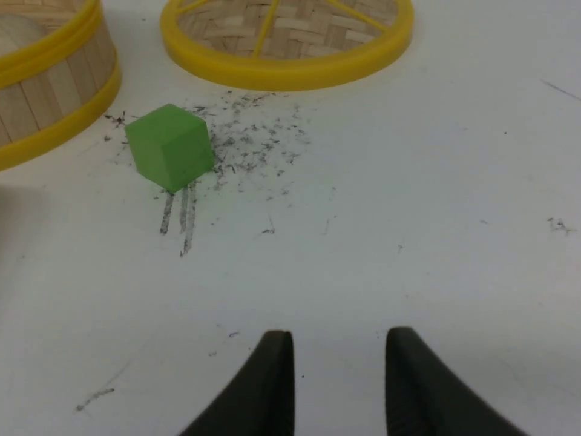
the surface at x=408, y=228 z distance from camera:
30.7 centimeters
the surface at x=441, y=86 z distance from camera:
42.3 centimeters
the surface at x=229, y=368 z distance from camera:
24.6 centimeters
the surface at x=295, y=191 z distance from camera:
33.6 centimeters
